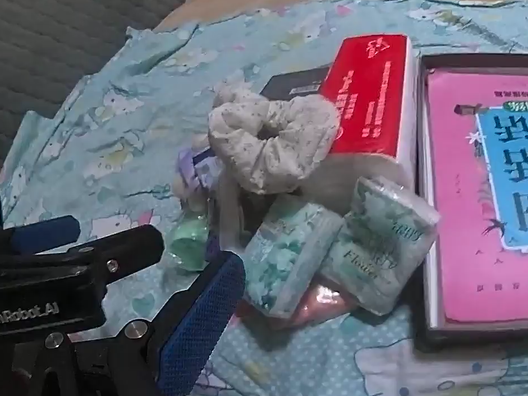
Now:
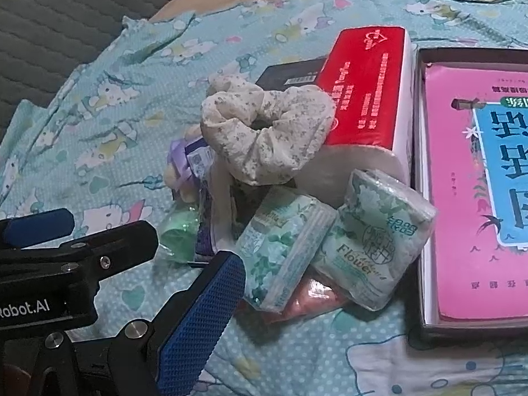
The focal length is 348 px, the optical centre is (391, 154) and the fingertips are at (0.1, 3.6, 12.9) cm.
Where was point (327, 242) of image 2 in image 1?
[334, 249]
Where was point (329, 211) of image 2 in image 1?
[336, 218]
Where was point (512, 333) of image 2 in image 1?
[517, 334]
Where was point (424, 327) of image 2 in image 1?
[430, 330]
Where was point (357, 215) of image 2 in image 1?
[362, 222]
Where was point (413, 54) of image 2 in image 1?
[416, 61]
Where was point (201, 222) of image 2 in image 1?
[209, 231]
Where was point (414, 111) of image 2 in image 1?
[418, 118]
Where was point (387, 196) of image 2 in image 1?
[392, 203]
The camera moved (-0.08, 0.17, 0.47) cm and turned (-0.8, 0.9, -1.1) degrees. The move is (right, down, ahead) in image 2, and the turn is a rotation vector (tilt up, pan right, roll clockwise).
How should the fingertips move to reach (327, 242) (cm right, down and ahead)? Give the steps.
In image 1: (334, 249)
Lens distortion: small
Corrected for the turn = (334, 249) rotated by (0.8, -0.9, 1.1) degrees = (327, 243)
Parallax in y = 243 − 242 = 1 px, too small to triangulate
Depth ≈ 21.3 cm
Right of the camera ≈ -4.0 cm
Down from the camera ≈ 5.6 cm
From the fingertips = (right, down, depth) − fingertips = (-4.0, 5.6, 21.3) − (0.1, 3.6, 12.9) = (-4.1, 2.0, 8.4) cm
Between the fingers? no
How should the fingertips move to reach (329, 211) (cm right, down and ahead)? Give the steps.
In image 1: (336, 218)
Lens distortion: small
Corrected for the turn = (336, 218) rotated by (0.8, -0.9, 1.1) degrees = (329, 212)
Parallax in y = 212 − 211 = 1 px, too small to triangulate
Depth ≈ 21.2 cm
Right of the camera ≈ -3.9 cm
Down from the camera ≈ 3.6 cm
From the fingertips = (right, down, depth) − fingertips = (-3.9, 3.6, 21.2) − (0.1, 3.6, 12.9) = (-4.0, 0.0, 8.3) cm
Between the fingers? no
